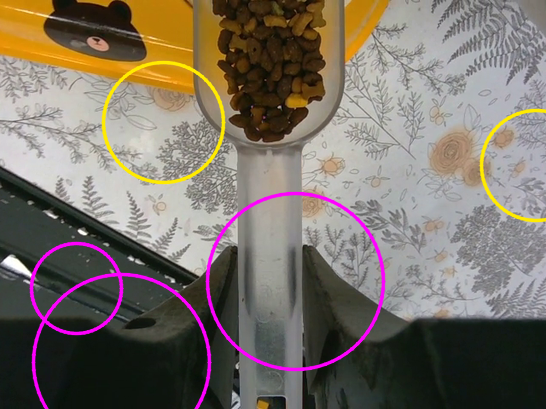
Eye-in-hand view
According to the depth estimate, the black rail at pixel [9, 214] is 27 cm from the camera.
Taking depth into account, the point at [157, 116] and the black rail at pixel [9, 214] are 13 cm apart.
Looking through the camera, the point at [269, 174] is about 12 cm away.
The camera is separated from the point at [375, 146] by 32 cm.
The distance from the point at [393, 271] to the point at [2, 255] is 36 cm.
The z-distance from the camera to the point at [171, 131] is 27 cm.
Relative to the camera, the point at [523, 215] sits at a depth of 40 cm.
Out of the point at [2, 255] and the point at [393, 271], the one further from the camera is the point at [393, 271].
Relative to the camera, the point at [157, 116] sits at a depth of 26 cm.
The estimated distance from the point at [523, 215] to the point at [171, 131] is 38 cm.
